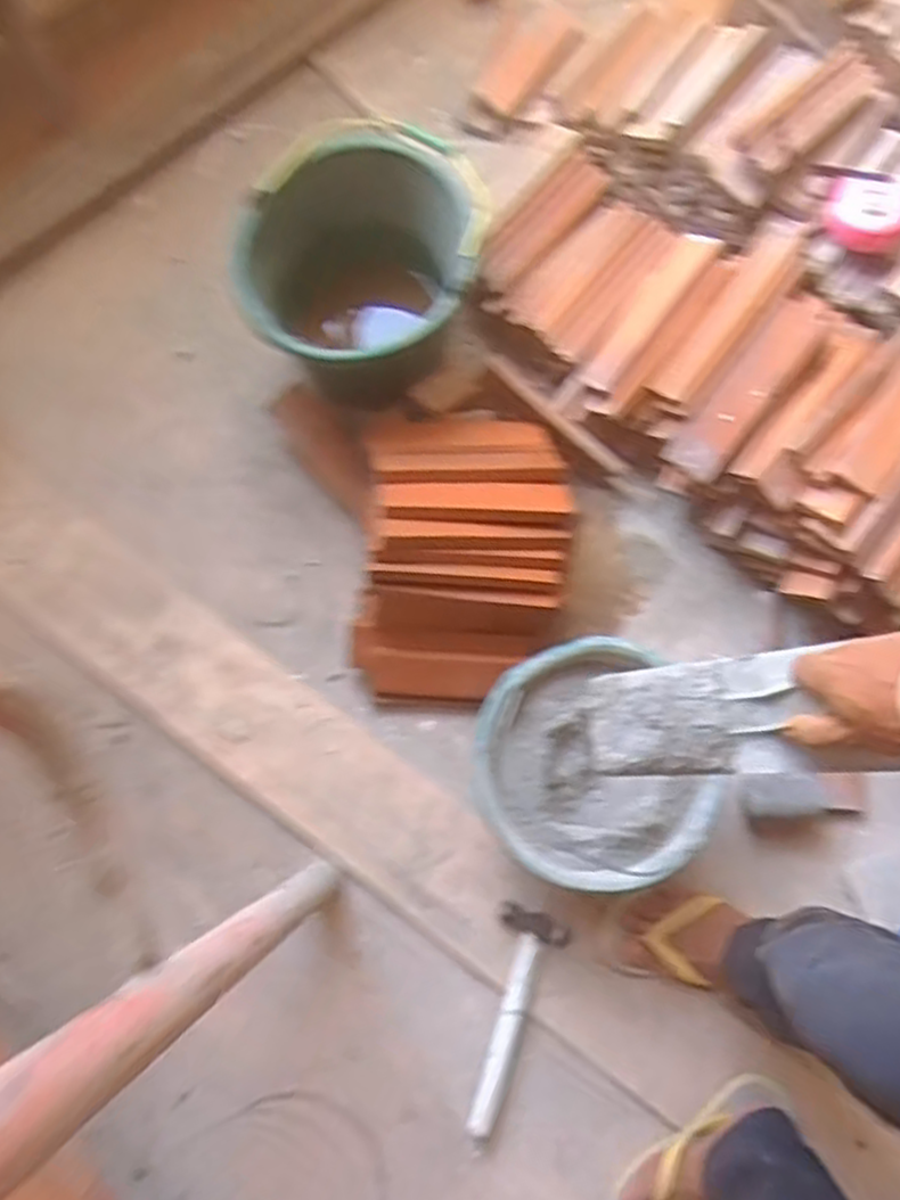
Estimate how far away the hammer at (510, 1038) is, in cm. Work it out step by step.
Edges: (519, 903), (481, 1145)
Physical size across the view ≈ 29.1 cm
Size in pixels = √((519 − 481)² + (1145 − 903)²) = 245 px
Focal length ≈ 830 px
Depth = focal length × physical size ÷ size in pixels = 830 × 29.1 ÷ 245 = 98.6 cm
